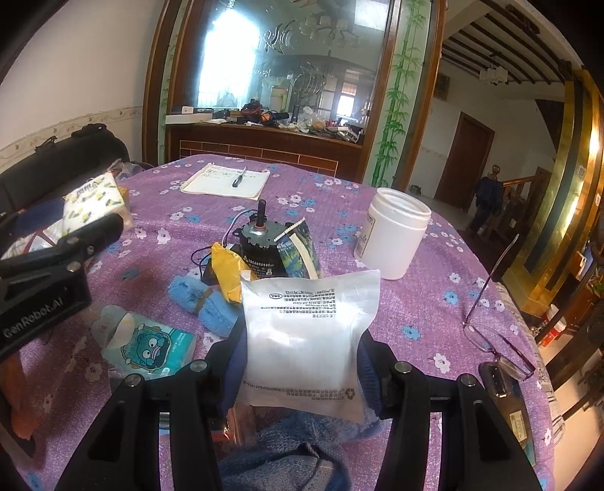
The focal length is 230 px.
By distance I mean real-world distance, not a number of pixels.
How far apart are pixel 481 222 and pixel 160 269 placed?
349.7 cm

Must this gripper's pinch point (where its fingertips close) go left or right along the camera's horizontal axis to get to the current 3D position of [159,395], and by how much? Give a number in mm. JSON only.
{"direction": "left", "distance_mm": 49}

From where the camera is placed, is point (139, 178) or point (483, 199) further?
point (483, 199)

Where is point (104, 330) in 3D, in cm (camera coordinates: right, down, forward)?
(-16.5, 6.0, 13.8)

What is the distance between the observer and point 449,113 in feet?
9.970

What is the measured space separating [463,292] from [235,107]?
153.4 centimetres

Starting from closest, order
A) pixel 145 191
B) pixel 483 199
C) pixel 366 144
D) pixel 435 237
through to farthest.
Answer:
pixel 145 191
pixel 435 237
pixel 366 144
pixel 483 199

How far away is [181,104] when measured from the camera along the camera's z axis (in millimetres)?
1140

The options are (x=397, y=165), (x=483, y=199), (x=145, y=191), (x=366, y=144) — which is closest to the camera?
(x=145, y=191)

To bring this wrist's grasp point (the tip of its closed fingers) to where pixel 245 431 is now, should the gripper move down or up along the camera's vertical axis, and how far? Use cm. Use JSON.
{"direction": "down", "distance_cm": 7.5}

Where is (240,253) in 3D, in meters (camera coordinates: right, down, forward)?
(-0.065, -0.008, 0.254)

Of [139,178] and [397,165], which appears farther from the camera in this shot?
[397,165]

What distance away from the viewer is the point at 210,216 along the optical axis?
36.7cm

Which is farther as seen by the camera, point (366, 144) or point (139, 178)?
point (366, 144)

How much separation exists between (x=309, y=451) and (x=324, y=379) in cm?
6.4

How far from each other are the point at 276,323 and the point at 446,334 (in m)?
0.241

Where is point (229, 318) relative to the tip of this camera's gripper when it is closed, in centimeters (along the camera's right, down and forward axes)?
(-5.7, 1.1, 5.0)

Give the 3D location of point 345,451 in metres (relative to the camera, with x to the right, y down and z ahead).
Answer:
(0.034, 0.138, 0.122)

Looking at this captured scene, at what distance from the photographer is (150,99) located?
1.078 metres

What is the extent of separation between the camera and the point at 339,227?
0.419m

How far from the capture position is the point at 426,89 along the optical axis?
820mm

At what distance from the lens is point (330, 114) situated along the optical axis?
112.6 cm

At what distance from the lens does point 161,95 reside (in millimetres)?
1133

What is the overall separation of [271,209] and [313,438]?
37.8cm

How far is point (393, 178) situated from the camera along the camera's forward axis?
125.9 cm

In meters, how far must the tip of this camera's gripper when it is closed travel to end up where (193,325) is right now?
0.121
